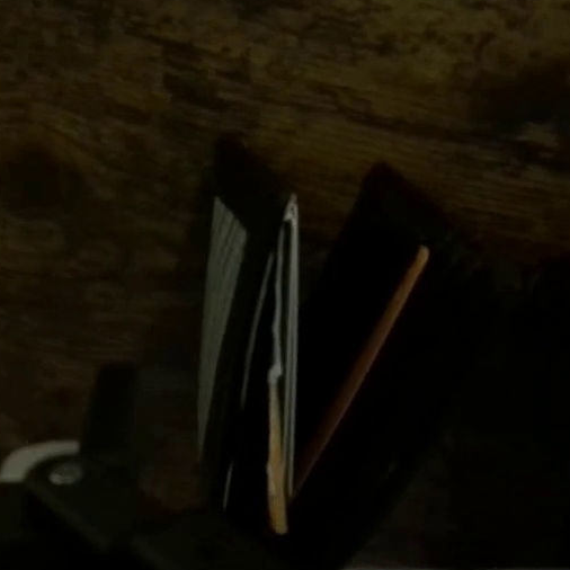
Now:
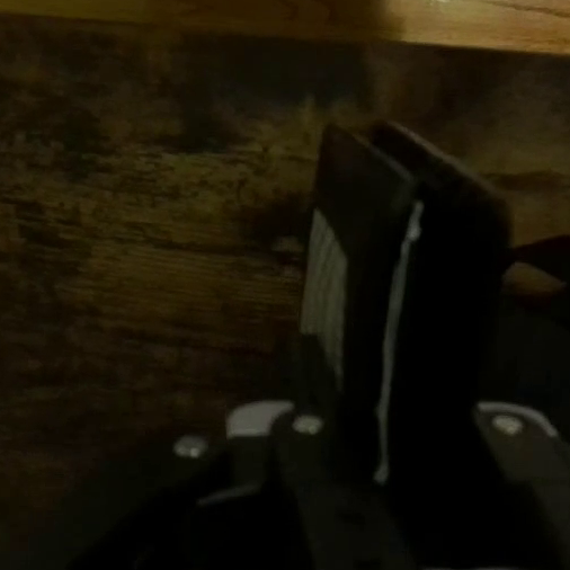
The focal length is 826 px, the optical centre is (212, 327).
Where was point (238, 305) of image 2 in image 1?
[451, 212]
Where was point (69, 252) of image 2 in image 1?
[229, 118]
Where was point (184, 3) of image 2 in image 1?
out of view
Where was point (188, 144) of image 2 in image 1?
out of view
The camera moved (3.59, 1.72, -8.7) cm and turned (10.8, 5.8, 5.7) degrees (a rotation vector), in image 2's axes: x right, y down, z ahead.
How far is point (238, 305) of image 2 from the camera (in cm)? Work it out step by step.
Match in image 1: (451, 212)
Lens distortion: small
With the camera's turn undone = (451, 212) rotated by (-10.8, -5.8, -5.7) degrees = (356, 351)
Parallax in x = 356 - 238 = 118 px
Pixels from centre = 356 - 212 = 144 px
Depth = (focal length · move right - pixels from centre · move ahead) / parallax = (826 · 3.59 - 144 · (-8.7)) / 118 = (2965.34 - (-1252.8)) / 118 = 4218.14 / 118 = 35.7 cm
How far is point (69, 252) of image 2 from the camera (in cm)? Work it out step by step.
Match in image 1: (229, 118)
Lens distortion: small
With the camera's turn undone = (229, 118) rotated by (-10.8, -5.8, -5.7) degrees = (133, 281)
Parallax in x = 133 - 69 = 64 px
Pixels from centre = 133 - 212 = -79 px
Depth = (focal length · move right - pixels from centre · move ahead) / parallax = (826 · 3.59 - (-79) · (-8.7)) / 64 = (2965.34 - 687.3) / 64 = 2278.04 / 64 = 35.6 cm
